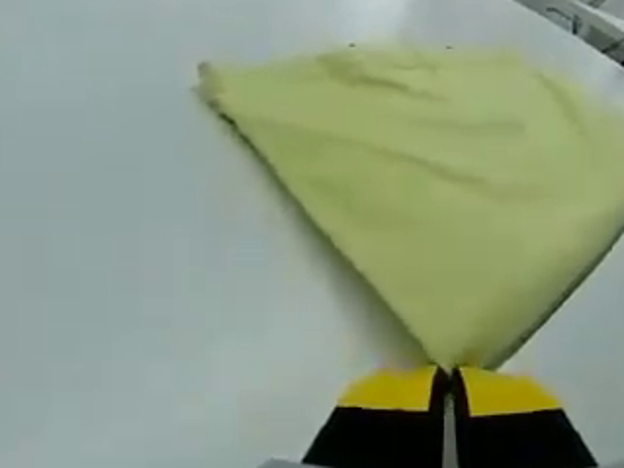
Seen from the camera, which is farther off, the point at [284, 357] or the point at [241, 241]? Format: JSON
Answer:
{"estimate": "point at [241, 241]"}
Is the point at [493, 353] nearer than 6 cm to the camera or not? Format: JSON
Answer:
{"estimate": false}
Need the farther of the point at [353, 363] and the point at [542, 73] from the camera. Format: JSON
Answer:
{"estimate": "point at [542, 73]"}
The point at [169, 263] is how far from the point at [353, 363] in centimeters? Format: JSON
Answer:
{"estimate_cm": 7.1}
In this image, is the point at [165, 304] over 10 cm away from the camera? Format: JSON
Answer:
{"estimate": true}
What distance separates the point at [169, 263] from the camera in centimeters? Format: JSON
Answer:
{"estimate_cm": 14.1}
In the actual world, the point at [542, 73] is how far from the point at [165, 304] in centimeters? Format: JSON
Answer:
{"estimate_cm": 43.2}
